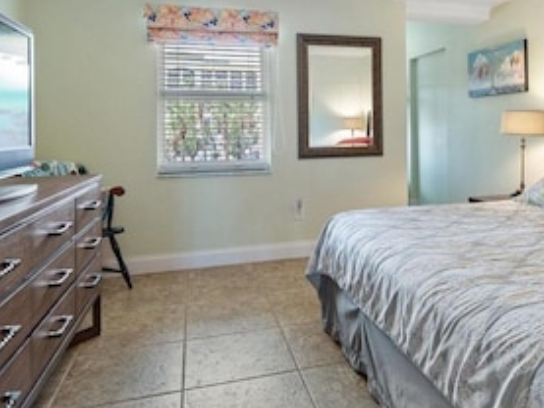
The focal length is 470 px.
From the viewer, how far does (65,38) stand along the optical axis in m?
3.33

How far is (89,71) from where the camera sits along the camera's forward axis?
11.1ft

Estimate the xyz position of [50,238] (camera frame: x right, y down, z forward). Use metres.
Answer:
(-0.74, 0.09, 1.84)

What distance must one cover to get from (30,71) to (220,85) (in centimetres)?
149

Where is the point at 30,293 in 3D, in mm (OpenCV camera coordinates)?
(-715, 247, 1677)

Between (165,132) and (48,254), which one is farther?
(165,132)

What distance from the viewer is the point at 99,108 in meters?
3.44

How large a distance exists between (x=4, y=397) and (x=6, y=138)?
98cm

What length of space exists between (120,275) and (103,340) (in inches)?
40.1

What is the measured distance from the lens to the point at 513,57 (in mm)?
3340

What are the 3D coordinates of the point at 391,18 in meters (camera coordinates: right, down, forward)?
(1.01, -1.57, 3.60)

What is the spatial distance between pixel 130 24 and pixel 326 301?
236 centimetres

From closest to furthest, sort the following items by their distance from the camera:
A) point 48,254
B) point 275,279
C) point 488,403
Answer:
point 488,403, point 48,254, point 275,279

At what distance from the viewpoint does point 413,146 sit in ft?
18.0

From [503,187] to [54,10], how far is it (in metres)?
3.66

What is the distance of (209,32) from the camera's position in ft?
11.0

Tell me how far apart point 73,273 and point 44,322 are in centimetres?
36

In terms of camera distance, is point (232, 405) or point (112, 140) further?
point (112, 140)

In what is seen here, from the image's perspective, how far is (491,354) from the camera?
1023 millimetres

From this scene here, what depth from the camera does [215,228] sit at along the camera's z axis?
367 cm

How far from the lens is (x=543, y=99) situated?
3.11 m

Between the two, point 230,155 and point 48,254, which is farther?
point 230,155

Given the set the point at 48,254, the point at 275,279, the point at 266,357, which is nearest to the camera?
the point at 48,254
